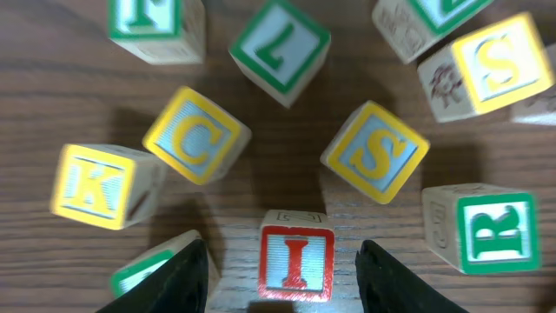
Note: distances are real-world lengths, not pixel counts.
How much is the distance from the point at (x=321, y=229) to the point at (x=203, y=112)? Answer in a sentence.
The real-world distance between the point at (x=321, y=229) and the point at (x=203, y=112) is approximately 6.5 cm.

Estimate how far from the lens the point at (x=321, y=229) is. Answer in a sentence.
By my estimate, the point at (x=321, y=229) is 11.0 cm from the camera.

Depth to the point at (x=219, y=88), please. Answer in a sentence.
The estimated depth of the point at (x=219, y=88) from the camera is 14.2 cm.

Give me the direct distance from the point at (x=219, y=88) to the point at (x=287, y=202). Answer in a sentence.
distance from the point at (x=219, y=88) to the point at (x=287, y=202) is roughly 6.7 cm

please estimate depth for the point at (x=111, y=43)
Answer in a sentence.
The camera's distance to the point at (x=111, y=43) comes out to 14.5 cm.

